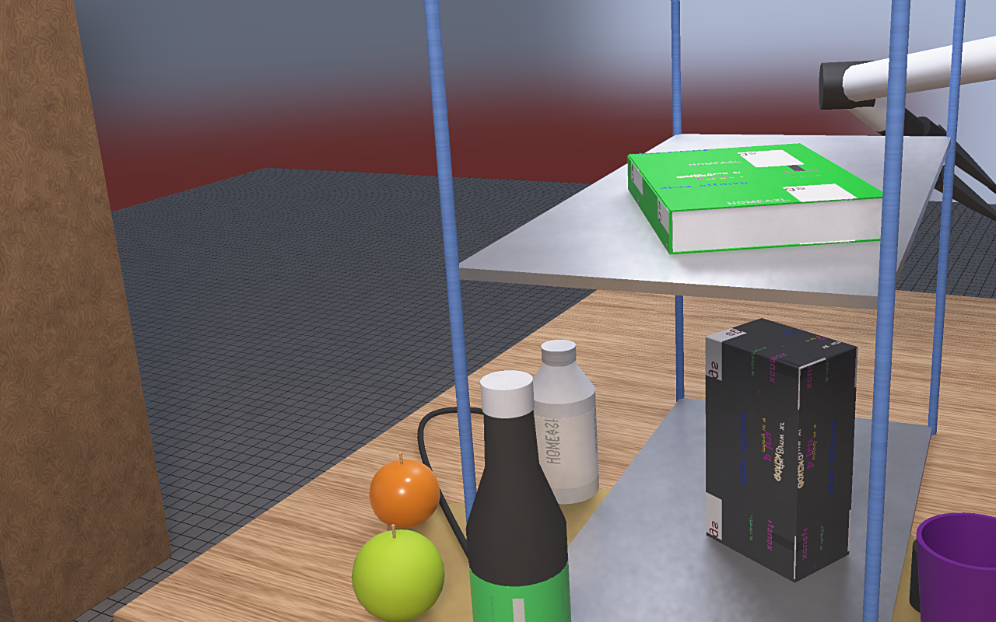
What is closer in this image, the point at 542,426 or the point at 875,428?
the point at 875,428

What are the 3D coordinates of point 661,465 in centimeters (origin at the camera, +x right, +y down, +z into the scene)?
(14.9, 14.2, 99.7)

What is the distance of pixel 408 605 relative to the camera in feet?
2.537

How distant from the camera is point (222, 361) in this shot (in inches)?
138.15

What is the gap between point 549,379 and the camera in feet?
3.058

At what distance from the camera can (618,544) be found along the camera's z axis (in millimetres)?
870

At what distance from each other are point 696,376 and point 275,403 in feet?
6.940

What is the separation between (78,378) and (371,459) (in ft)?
3.995

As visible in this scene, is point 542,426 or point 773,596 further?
point 542,426

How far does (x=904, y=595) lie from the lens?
0.792m

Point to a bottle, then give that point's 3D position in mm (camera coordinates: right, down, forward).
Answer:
[566,424], at (58, 97, 930)

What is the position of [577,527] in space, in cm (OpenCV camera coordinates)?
(6.7, 18.2, 91.4)

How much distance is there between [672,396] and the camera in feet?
3.840

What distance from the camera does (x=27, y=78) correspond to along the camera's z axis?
1.920 m

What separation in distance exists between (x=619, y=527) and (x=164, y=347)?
304.3 cm

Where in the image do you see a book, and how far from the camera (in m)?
(752, 199), 0.655 m

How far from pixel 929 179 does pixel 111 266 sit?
1.702m

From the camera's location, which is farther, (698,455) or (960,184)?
(960,184)

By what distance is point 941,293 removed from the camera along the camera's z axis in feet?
3.261
